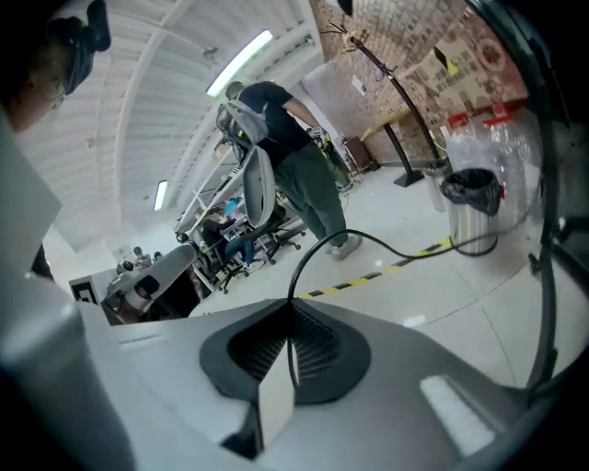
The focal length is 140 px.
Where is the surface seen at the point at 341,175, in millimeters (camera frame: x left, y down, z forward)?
(-1105, -1255, 2805)

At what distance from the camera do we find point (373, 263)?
0.702 metres

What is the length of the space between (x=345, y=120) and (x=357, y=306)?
4.416m

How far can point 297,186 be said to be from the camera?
849 mm

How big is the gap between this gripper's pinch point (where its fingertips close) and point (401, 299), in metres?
0.586

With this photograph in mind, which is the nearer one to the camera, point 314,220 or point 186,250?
point 186,250

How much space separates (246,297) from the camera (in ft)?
4.210

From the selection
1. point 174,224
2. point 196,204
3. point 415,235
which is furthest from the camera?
point 174,224

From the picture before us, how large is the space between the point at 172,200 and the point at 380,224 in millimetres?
5133

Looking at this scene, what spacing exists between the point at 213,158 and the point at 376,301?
113.83 inches

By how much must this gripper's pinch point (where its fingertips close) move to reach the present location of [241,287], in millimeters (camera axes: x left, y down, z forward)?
(604, 624, 1493)

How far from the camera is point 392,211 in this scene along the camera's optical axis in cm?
101.8

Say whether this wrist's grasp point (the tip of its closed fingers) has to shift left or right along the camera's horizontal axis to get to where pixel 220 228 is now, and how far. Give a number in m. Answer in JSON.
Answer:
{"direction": "left", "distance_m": 0.927}

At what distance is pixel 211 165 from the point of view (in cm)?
292.7

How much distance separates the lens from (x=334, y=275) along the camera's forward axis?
82.7 cm

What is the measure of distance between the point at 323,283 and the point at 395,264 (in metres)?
0.427

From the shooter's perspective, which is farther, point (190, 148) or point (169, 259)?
point (190, 148)

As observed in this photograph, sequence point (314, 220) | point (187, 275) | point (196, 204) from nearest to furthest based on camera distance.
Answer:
point (187, 275), point (314, 220), point (196, 204)

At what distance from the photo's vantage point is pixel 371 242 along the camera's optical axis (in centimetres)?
87.3

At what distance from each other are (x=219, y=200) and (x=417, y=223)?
9.718 feet

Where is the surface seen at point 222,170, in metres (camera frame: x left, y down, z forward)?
(1.327, -1.200, 2.395)

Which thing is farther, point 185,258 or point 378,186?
point 378,186

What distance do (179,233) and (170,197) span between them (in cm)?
279.0

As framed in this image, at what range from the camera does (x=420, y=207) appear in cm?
78.8

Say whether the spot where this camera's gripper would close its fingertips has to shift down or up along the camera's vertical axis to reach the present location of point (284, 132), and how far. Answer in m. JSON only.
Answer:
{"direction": "up", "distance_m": 0.631}

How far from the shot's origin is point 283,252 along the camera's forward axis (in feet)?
5.974

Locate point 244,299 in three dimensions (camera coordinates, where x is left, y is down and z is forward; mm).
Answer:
(466, 666, 1271)
